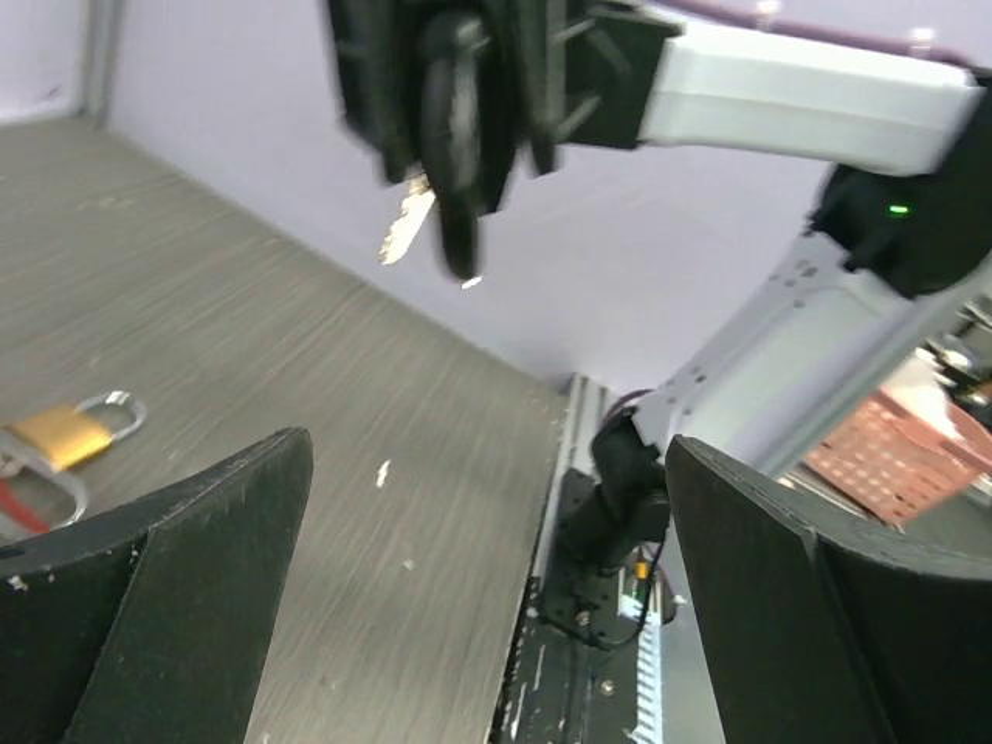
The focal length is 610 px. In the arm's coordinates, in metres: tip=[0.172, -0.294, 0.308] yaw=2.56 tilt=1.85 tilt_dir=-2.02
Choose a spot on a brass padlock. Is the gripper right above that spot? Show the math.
Brass padlock: pixel (62, 437)
Where the gripper would land: below the image
Gap right in the image ≈ -0.194 m
Gap up in the image ≈ 0.197 m
Image right, in the arm's axes = (cos(yaw), sin(yaw)) = (cos(2.56), sin(2.56)) = (-0.836, 0.549)
Image up, in the arm's axes = (-sin(yaw), cos(yaw)) = (-0.549, -0.836)
Move = gap right * image right + gap up * image up = -0.194 * (-0.836, 0.549) + 0.197 * (-0.549, -0.836) = (0.054, -0.271) m
Target = tip + move = (0.172, -0.294) + (0.054, -0.271) = (0.226, -0.565) m
Distance to move = sqrt(0.054^2 + (-0.271)^2) = 0.276 m
Lined up (within 0.02 m)? 0.276 >= 0.02, so no
